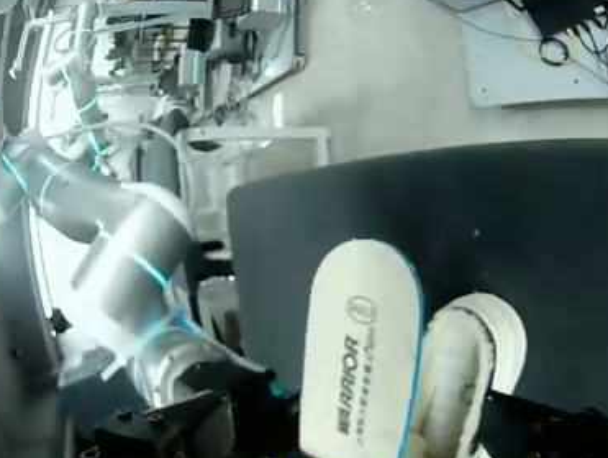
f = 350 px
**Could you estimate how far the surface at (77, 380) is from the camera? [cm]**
142.9 centimetres.

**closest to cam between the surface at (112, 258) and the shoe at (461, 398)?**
The shoe at (461, 398).

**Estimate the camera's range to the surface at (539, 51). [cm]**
67.4 centimetres.

